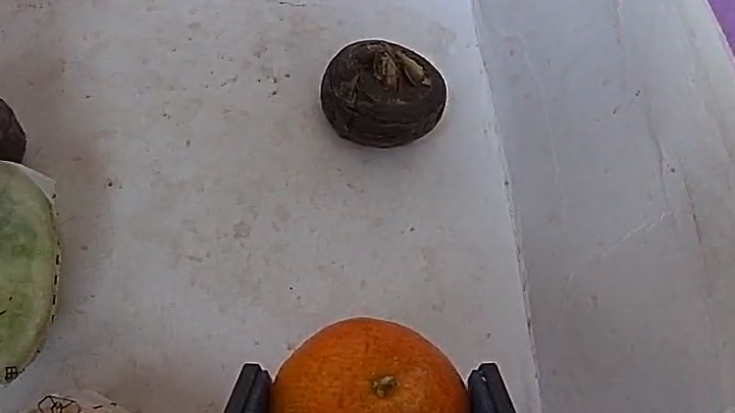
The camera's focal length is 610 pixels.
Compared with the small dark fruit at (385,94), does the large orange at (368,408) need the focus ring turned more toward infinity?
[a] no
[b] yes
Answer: [a] no
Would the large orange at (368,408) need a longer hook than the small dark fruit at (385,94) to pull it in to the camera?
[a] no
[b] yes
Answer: [a] no
